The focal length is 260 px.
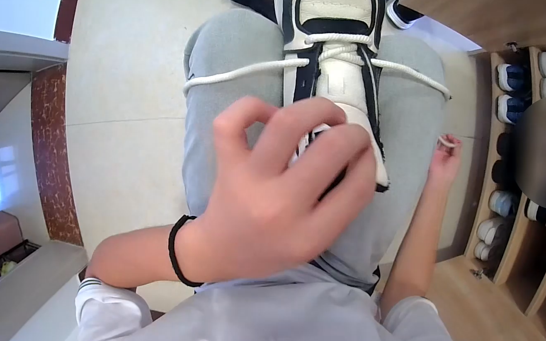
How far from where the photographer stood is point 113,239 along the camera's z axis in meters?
0.261

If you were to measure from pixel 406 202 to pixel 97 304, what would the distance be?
0.376m

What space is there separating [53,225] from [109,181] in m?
0.493

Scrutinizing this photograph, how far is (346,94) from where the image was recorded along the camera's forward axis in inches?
6.72

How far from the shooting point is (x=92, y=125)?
0.736 meters

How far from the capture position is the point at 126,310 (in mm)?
216

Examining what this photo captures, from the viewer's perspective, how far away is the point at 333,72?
0.565 feet

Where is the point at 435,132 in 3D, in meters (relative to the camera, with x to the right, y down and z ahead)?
(0.170, -0.040, 0.228)

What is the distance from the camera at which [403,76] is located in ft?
0.660

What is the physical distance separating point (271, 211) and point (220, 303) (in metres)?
0.234

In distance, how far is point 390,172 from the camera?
0.243 meters

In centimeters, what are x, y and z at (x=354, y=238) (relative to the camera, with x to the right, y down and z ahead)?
(10.5, 8.6, 30.7)

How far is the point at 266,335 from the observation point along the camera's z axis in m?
0.241

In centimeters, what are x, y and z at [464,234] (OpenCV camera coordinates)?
(75.2, 24.8, 77.4)

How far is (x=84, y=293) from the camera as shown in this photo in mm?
208
